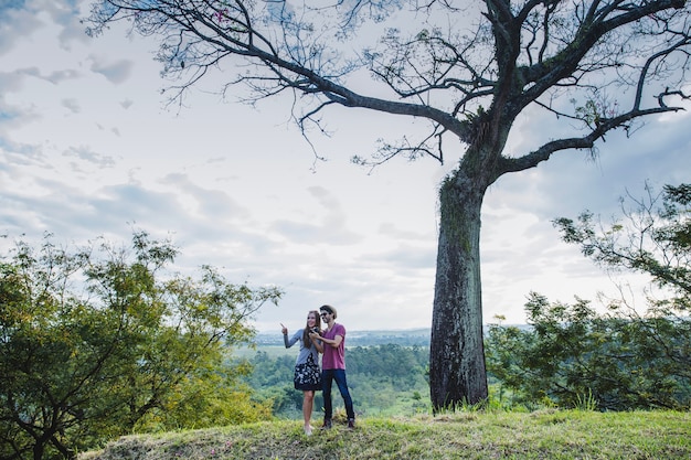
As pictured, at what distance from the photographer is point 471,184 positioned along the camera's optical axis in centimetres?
778

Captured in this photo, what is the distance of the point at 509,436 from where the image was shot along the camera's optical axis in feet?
16.6

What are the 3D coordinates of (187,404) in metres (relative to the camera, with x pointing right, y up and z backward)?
(-4.89, -5.38, -13.55)

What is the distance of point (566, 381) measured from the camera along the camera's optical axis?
12.0 metres

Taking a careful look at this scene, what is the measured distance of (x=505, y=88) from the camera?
770 centimetres

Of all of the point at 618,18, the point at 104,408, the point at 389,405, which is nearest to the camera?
the point at 618,18

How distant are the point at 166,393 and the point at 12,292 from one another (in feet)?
15.5

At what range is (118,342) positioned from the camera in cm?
1118

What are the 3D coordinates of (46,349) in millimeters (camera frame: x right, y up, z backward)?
(-7081, -2827, -10422)

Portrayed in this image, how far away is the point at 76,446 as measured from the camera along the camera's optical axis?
11422 mm

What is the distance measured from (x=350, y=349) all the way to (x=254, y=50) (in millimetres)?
34695

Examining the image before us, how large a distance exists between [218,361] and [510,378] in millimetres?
9439

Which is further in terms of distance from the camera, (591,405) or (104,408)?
(104,408)

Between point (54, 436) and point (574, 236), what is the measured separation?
15.2 meters

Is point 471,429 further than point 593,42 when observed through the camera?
No

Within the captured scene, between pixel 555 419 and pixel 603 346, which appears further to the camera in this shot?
pixel 603 346

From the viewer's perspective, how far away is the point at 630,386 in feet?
37.5

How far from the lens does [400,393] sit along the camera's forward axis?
108ft

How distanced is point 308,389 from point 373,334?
1928 inches

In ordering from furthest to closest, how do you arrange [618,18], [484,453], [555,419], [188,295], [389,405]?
[389,405] → [188,295] → [618,18] → [555,419] → [484,453]

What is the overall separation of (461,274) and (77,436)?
10.8m

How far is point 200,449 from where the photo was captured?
6008mm

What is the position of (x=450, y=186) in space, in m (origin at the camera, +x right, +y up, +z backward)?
(1.89, 0.77, -7.88)
